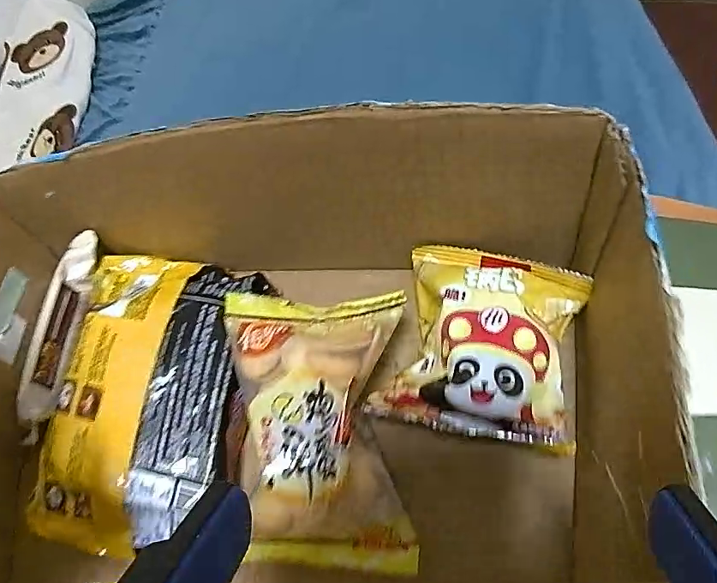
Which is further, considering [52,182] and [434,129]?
[52,182]

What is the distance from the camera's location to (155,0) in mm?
1240

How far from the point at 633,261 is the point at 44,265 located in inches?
13.20

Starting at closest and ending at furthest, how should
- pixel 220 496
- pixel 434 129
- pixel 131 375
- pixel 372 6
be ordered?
pixel 220 496, pixel 434 129, pixel 131 375, pixel 372 6

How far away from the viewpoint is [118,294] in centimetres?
26.6

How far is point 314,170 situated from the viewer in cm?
22.3

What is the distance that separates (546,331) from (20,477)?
1.045 feet

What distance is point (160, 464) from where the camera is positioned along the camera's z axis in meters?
0.225

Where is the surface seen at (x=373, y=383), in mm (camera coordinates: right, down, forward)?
(6, 40, 228)

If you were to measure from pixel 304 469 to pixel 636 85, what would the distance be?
73.8 centimetres

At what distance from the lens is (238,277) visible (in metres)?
0.296

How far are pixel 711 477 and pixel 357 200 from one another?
206 millimetres

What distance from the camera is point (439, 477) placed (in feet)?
0.726

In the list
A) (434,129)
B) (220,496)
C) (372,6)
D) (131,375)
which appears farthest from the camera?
(372,6)

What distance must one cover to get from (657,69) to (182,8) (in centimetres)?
110.9

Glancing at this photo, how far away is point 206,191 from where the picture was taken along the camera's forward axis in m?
0.243

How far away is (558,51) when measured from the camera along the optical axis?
28.90 inches

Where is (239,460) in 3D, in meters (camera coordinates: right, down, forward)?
(-0.057, 0.077, 0.234)

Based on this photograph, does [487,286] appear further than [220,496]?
Yes

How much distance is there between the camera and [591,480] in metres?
0.186

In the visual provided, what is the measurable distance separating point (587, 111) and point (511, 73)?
25.68 inches

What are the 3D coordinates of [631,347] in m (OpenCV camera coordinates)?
(0.091, 0.018, 0.159)
